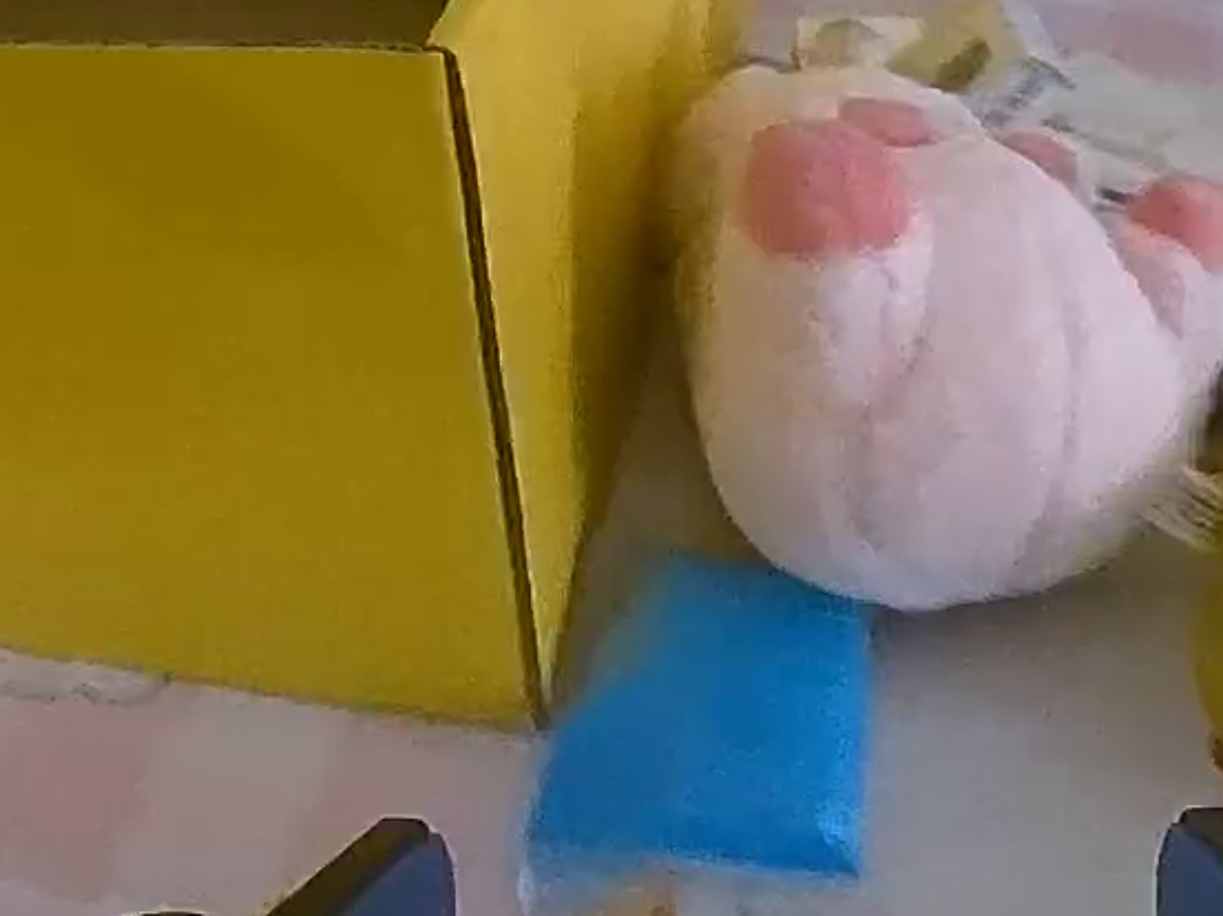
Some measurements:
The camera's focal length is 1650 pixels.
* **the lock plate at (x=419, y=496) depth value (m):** no lock plate in view
* **pink plush paw (x, y):** (x=947, y=339)
* **blue packet (x, y):** (x=711, y=748)
